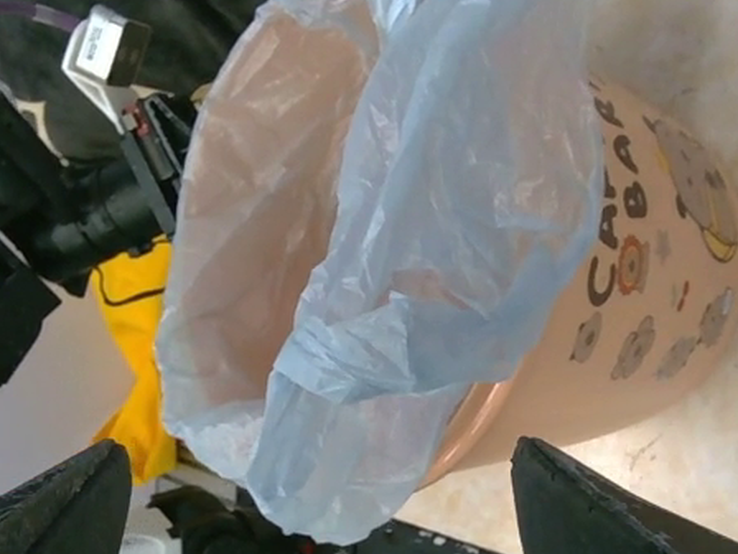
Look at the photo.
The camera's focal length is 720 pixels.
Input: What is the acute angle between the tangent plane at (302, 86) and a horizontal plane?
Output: 80°
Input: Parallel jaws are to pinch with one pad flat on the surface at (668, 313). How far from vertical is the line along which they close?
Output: 88°
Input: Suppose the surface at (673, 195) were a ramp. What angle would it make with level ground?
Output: 89°
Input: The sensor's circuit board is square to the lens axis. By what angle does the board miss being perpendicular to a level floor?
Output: 43°
